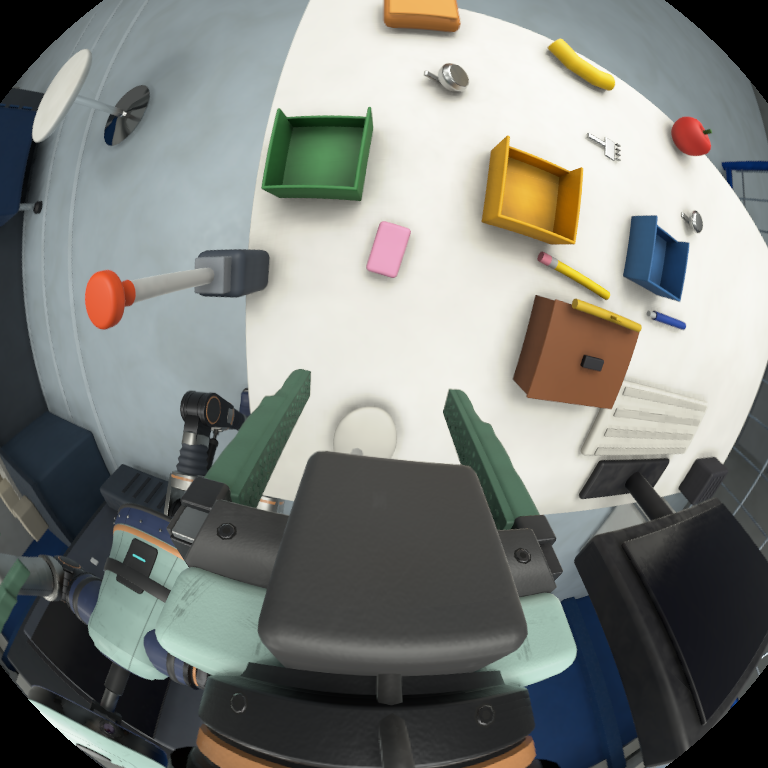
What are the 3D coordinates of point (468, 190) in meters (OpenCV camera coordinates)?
(0.098, -0.225, 0.270)

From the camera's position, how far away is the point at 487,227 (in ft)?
0.946

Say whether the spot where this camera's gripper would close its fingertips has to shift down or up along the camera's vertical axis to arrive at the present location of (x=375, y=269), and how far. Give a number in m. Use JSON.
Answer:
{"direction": "up", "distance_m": 0.130}

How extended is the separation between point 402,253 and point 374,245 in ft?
0.104

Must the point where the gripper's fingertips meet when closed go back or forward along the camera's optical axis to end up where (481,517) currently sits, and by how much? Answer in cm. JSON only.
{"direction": "back", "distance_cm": 13.0}

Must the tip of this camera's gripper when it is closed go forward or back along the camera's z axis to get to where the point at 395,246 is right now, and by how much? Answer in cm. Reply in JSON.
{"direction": "forward", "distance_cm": 11.7}

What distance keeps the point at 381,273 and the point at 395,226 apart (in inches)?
2.18

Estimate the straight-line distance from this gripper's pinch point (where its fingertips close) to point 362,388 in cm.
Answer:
20.9

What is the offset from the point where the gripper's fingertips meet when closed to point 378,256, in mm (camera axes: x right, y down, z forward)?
(-3, -143, 122)

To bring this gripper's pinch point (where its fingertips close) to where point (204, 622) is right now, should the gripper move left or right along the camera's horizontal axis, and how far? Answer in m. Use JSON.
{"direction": "left", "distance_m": 0.027}

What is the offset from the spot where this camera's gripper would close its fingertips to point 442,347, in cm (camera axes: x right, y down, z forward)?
(7.6, -5.0, 18.3)

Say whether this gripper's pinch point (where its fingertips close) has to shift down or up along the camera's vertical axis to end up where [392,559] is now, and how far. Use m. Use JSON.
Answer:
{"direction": "down", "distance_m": 0.017}

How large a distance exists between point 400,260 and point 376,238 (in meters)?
0.036

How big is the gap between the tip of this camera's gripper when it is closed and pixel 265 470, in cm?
8.7

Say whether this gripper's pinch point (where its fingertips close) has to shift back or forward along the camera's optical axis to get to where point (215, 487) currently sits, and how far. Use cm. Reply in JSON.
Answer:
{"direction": "back", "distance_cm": 10.0}

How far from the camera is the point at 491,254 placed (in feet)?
0.990

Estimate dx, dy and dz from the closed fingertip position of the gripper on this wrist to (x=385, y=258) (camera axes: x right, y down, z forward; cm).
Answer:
(0.5, -14.1, 12.3)

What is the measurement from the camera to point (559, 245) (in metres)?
0.291

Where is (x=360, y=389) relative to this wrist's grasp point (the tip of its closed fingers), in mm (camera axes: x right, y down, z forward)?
(-28, 2, 208)

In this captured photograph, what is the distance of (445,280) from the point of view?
317 mm
